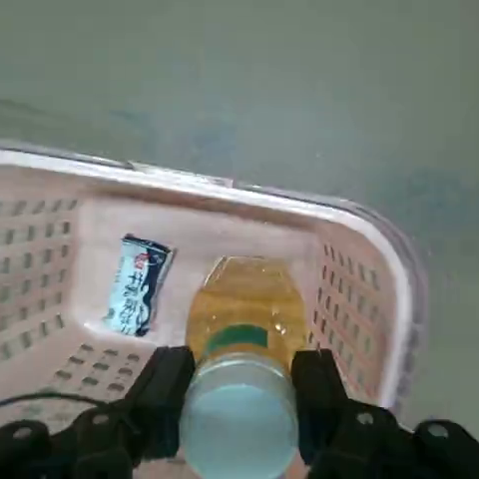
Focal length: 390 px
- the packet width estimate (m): 0.042
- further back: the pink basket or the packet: packet
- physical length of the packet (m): 0.091
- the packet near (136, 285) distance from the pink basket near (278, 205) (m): 0.204
